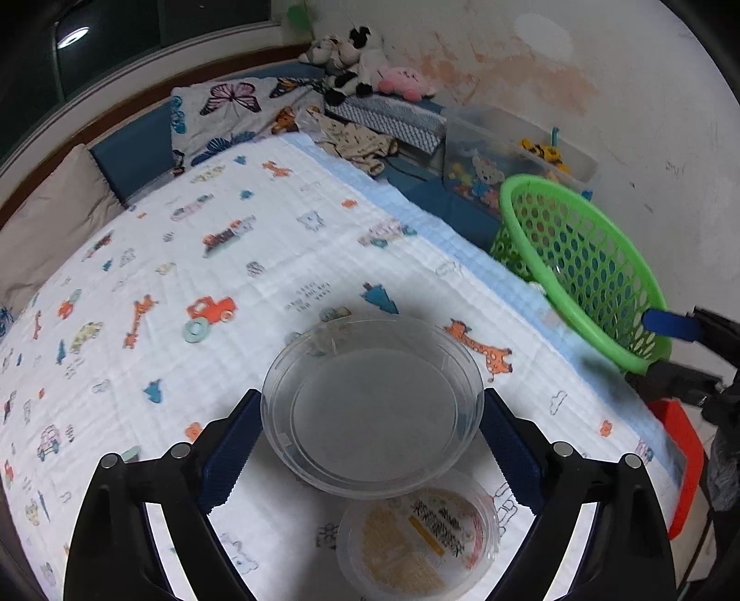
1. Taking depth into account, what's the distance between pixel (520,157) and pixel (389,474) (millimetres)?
That's roughly 713 mm.
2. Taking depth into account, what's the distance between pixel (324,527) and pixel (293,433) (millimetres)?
That's roughly 58 mm.
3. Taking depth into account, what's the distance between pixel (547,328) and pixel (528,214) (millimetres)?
That's roughly 217 mm.
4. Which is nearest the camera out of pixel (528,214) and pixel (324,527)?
It looks like pixel (324,527) is nearer.
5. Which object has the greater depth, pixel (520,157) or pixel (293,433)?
Pixel (520,157) sits farther back.
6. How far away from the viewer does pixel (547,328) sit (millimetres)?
About 180 mm from the camera.
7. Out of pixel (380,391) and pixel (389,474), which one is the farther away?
It would be pixel (380,391).
